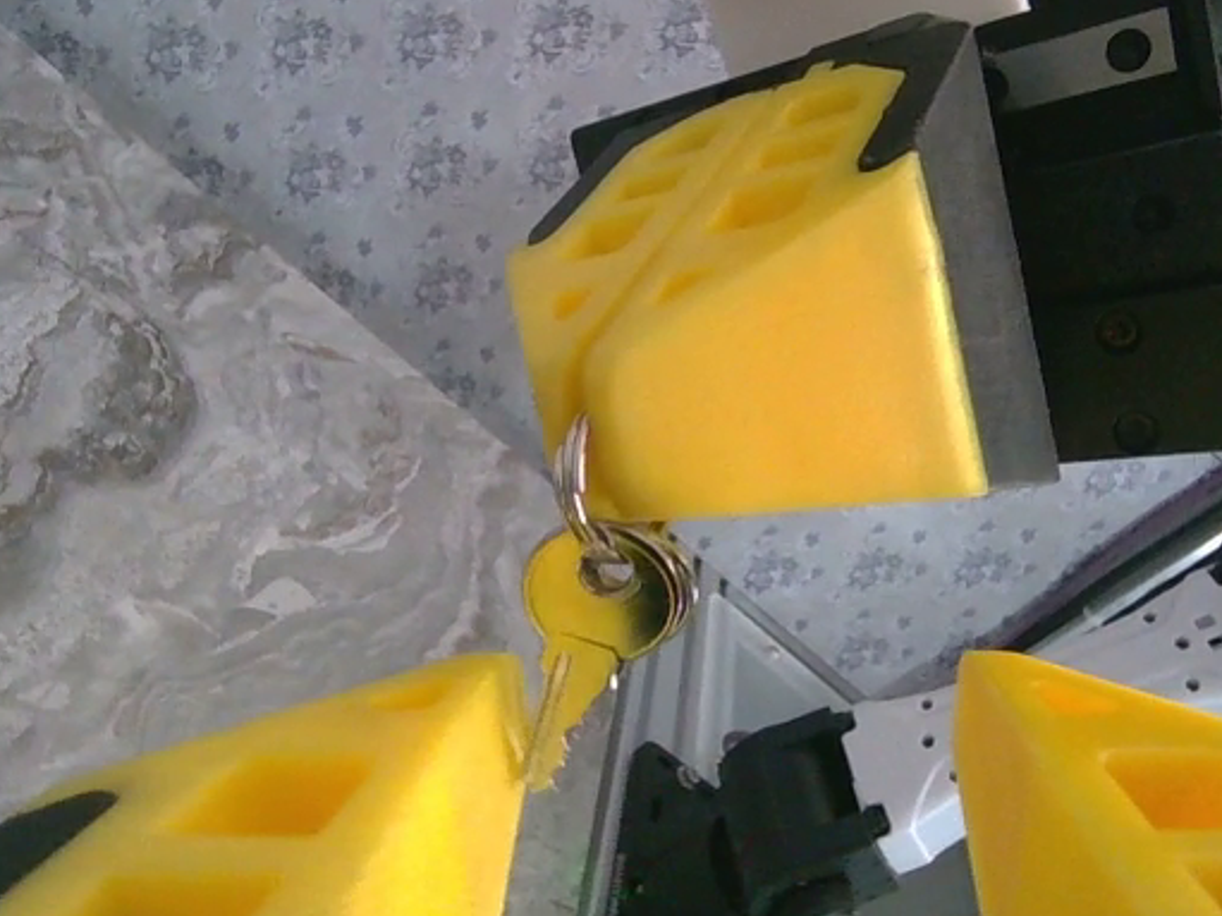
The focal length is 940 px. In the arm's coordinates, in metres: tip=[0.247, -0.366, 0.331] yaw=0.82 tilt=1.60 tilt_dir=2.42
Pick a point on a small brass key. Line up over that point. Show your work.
Small brass key: pixel (591, 594)
Spot straight below the gripper: below the picture
Error right in the picture ~ -0.018 m
Error up in the picture ~ 0.001 m
Picture right, in the arm's axes = (cos(yaw), sin(yaw)) = (cos(0.82), sin(0.82)) = (0.682, 0.731)
Picture up, in the arm's axes = (-sin(yaw), cos(yaw)) = (-0.731, 0.682)
Move = error right * picture right + error up * picture up = -0.018 * (0.682, 0.731) + 0.001 * (-0.731, 0.682) = (-0.013, -0.012) m
Target = tip + move = (0.247, -0.366) + (-0.013, -0.012) = (0.234, -0.378) m
Length of the move = sqrt((-0.013)**2 + (-0.012)**2) = 0.018 m
Already lined up (within 0.02 m)? 0.018 < 0.02, so yes
